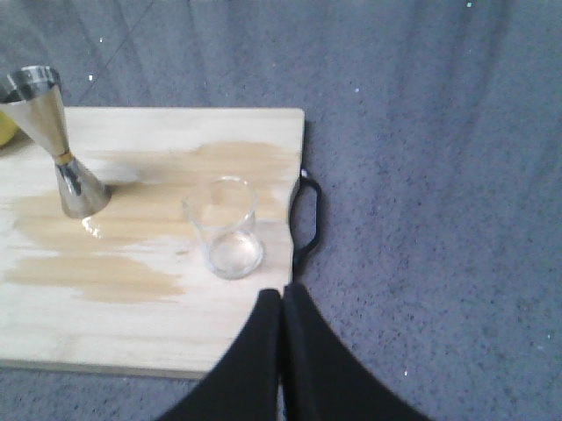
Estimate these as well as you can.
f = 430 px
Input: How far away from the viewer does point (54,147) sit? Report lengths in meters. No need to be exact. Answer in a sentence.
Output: The z-distance from the camera to point (54,147) is 0.32 meters.
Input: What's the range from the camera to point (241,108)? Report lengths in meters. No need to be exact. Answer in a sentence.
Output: From the lens, point (241,108) is about 0.49 meters away.
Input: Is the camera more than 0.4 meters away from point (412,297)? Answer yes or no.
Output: no
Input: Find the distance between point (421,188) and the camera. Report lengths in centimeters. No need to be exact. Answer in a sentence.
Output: Seen from the camera, point (421,188) lies at a depth of 39 centimeters.
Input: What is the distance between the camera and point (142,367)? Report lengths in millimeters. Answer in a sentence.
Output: The camera sees point (142,367) at a depth of 273 millimeters.
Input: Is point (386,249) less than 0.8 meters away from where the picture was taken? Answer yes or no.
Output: yes
